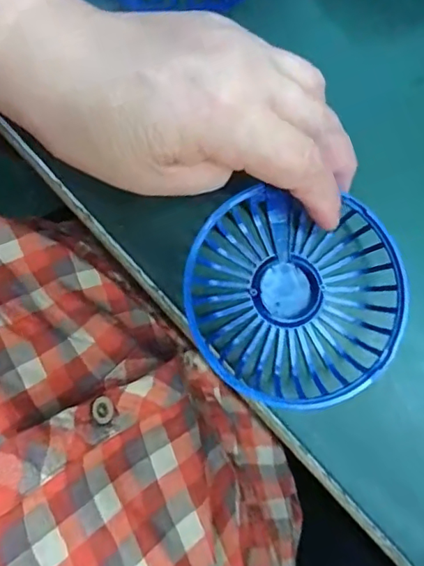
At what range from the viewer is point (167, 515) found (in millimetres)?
279

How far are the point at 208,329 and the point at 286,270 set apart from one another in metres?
0.045

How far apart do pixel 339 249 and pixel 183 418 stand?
5.26 inches

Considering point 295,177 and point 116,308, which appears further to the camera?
point 116,308

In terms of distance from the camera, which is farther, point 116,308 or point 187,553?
point 116,308

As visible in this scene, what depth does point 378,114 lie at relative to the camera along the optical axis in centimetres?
25.5

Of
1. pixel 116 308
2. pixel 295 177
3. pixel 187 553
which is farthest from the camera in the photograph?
pixel 116 308

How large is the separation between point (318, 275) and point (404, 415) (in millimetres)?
70

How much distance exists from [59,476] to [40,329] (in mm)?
71

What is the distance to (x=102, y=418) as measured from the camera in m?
0.278

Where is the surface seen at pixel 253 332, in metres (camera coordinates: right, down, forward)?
(0.019, 0.019, 0.241)

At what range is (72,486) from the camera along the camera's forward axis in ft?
0.819

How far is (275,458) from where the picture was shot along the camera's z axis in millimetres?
387

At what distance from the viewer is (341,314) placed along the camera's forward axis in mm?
240

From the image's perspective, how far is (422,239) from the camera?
0.254 metres

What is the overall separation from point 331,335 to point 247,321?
0.125ft

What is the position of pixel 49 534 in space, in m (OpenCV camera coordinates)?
(-0.065, 0.095, 0.228)

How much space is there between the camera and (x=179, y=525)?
0.279 metres

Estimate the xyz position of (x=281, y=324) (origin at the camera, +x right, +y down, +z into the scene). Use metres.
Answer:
(0.032, 0.015, 0.241)

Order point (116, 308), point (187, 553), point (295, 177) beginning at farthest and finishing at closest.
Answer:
point (116, 308)
point (187, 553)
point (295, 177)

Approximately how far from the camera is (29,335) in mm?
272
